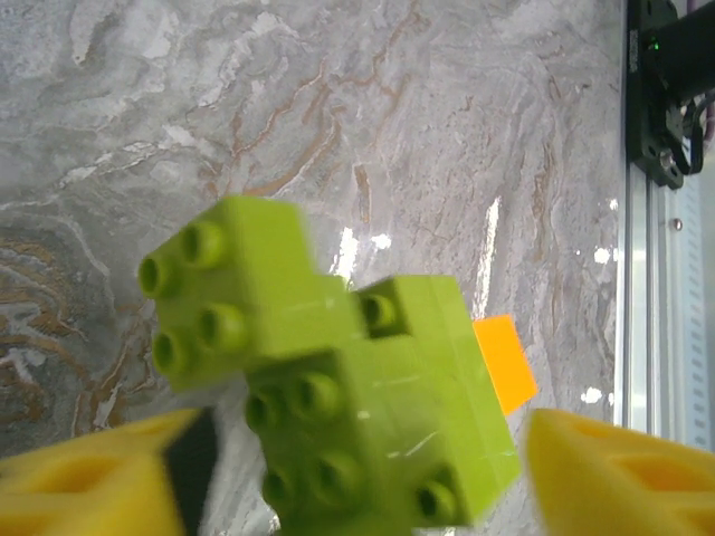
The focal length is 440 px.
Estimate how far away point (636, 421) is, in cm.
26.8
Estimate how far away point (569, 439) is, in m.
0.075
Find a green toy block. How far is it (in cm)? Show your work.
Pixel: (235, 285)
Endpoints: (205, 212), (253, 369)
Apparent size = sqrt((253 - 205)**2 + (369 - 212)**2) = 164 px
Real size ~ 3.2 cm
Depth = focal length * real size / apparent size = 440 * 3.2 / 164 = 8.6 cm
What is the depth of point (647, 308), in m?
0.301
